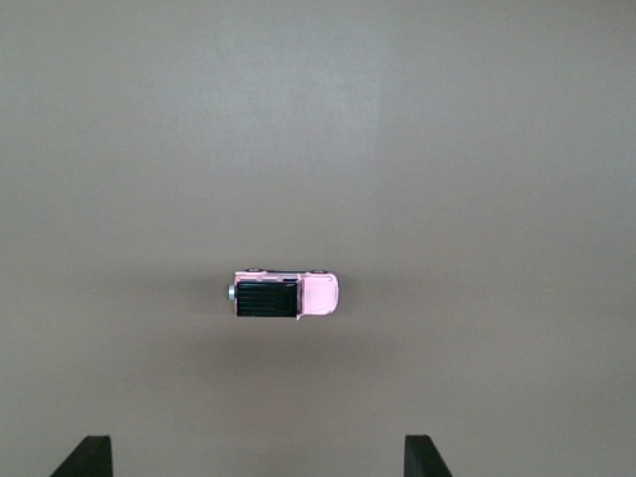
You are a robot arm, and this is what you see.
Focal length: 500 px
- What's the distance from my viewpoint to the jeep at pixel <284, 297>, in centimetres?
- Approx. 57.3 cm
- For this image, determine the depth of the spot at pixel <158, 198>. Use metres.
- Approx. 0.593 m
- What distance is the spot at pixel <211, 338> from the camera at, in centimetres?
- Approx. 62.0 cm
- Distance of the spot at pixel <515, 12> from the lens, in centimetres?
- Approx. 58.5 cm
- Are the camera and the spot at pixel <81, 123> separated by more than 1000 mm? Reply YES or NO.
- NO
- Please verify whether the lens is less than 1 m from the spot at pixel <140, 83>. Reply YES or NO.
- YES
